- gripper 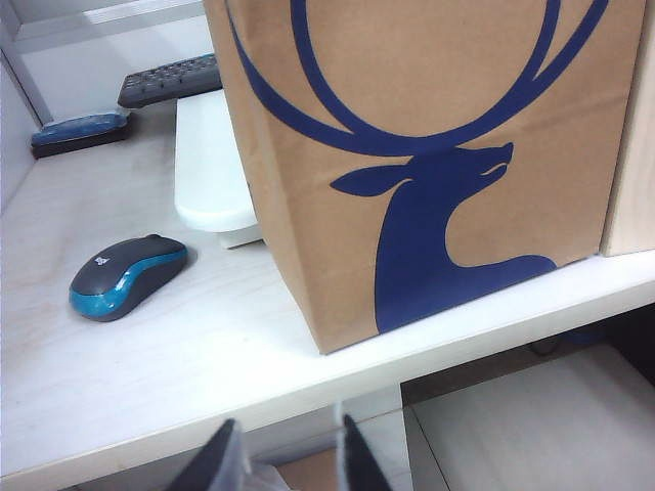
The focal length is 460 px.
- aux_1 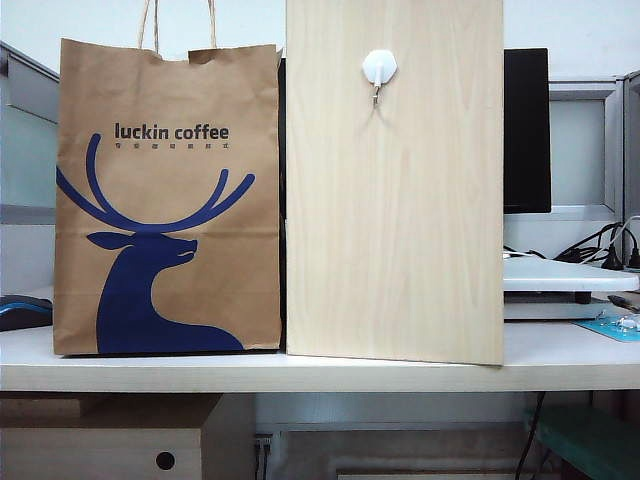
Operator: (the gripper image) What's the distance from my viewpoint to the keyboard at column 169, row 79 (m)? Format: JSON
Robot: {"value_m": 0.614}
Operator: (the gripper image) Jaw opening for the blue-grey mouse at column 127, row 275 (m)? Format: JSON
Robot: {"value_m": 0.050}
